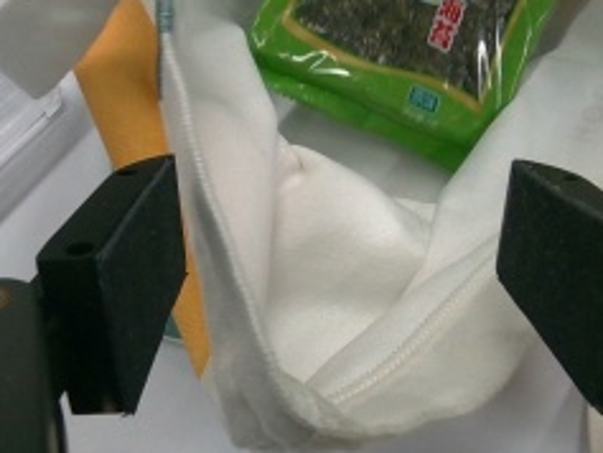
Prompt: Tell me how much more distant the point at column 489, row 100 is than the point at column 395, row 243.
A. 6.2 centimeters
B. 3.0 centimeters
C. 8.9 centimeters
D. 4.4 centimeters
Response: D. 4.4 centimeters

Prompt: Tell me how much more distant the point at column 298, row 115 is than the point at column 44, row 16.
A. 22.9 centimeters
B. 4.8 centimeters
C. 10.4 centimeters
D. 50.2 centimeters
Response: C. 10.4 centimeters

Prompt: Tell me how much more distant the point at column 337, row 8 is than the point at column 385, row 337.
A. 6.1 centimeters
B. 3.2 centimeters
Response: A. 6.1 centimeters

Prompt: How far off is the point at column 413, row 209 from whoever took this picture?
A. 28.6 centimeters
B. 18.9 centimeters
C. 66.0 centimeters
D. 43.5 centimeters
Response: B. 18.9 centimeters

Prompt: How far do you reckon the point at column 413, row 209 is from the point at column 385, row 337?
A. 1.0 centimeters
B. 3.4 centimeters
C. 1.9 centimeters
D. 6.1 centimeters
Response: D. 6.1 centimeters

